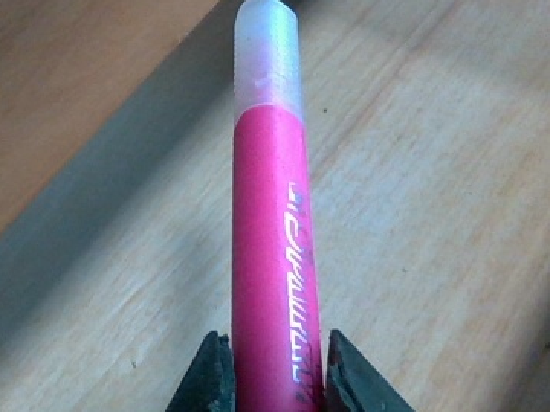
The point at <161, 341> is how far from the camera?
9.8 in

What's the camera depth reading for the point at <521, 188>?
11.2 in

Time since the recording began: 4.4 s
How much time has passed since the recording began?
4.4 seconds have passed since the recording began.

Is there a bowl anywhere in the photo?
No, there is no bowl in the photo.

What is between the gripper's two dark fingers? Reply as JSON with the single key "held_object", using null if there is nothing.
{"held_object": "pink marker"}

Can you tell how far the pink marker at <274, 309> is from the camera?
3.8 in

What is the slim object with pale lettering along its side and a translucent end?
A pink marker

